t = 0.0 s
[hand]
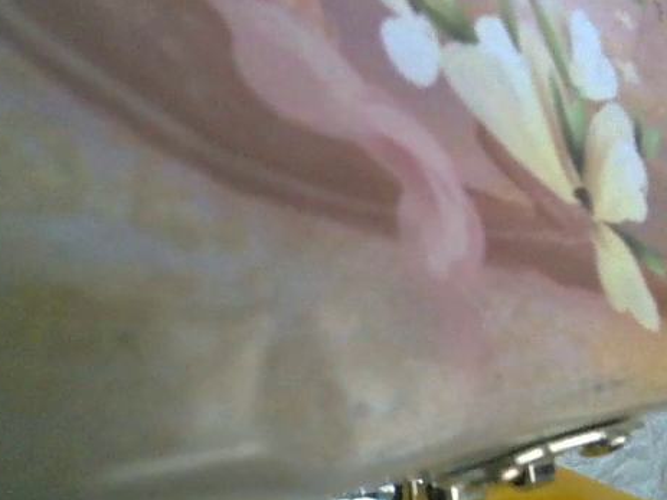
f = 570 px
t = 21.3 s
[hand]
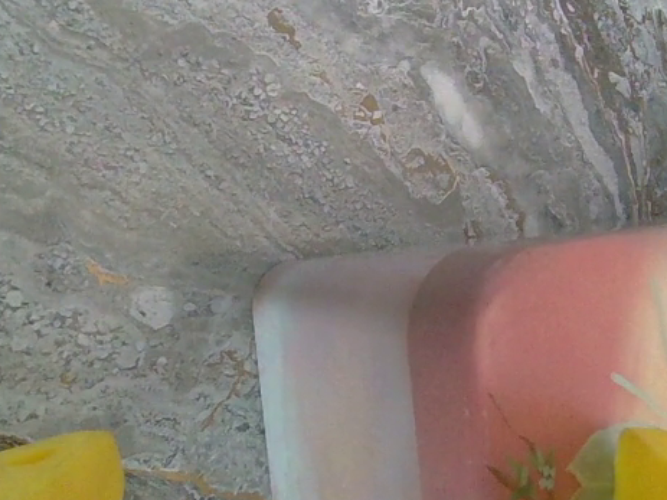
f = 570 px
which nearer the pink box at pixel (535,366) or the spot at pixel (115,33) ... The pink box at pixel (535,366).
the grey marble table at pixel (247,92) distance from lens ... 0.151 metres.
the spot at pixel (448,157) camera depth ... 0.186 metres.
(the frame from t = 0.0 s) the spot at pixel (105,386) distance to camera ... 0.036 metres.
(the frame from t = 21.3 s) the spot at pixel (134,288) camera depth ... 0.136 metres.
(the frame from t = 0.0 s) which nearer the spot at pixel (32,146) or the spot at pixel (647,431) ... The spot at pixel (32,146).
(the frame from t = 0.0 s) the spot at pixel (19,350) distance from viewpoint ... 0.035 metres.
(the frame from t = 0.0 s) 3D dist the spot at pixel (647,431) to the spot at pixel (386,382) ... 0.306 metres.
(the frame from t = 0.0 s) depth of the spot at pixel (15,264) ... 0.035 metres.
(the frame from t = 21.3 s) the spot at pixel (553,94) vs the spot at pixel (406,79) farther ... The spot at pixel (553,94).
